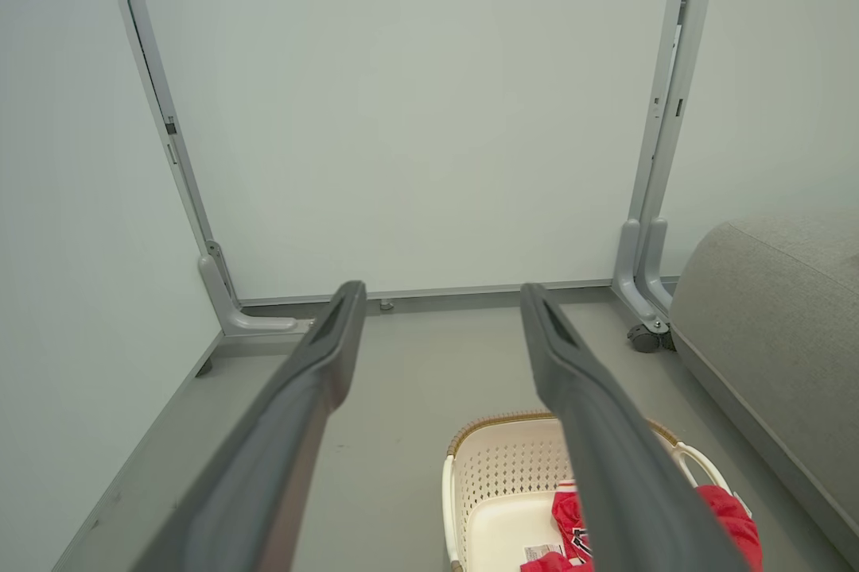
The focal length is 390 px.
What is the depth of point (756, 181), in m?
0.86
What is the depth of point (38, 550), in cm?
40.7
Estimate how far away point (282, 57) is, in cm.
70.7
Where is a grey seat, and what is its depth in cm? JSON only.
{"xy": [797, 341], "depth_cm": 47.5}
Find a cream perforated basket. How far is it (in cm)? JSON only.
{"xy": [495, 469], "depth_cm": 54.1}
